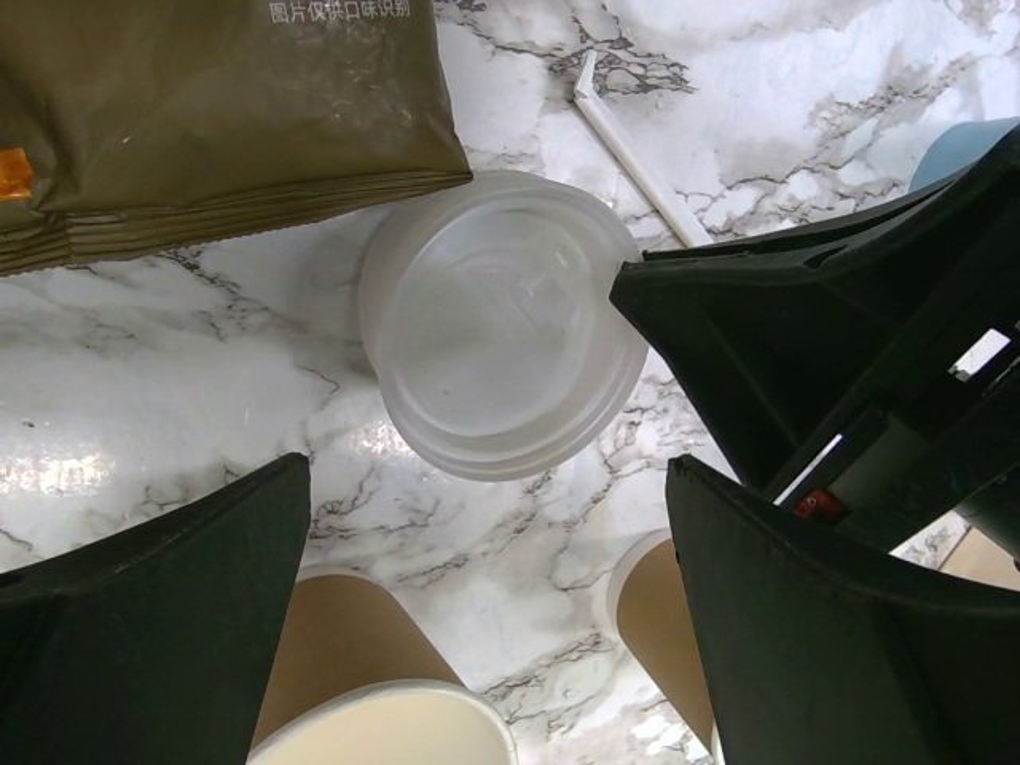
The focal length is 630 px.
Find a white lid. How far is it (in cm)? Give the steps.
Pixel: (504, 357)
Edge pixels: (490, 174), (515, 477)
Apparent size = √((515 − 490)² + (477 − 174)²) = 304 px
Physical size ≈ 9.7 cm
Distance from the camera = focal length × physical size / apparent size = 630 × 9.7 / 304 = 20.1 cm
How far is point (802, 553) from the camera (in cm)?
8.6
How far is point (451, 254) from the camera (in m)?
0.180
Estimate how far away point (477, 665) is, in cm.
28.5
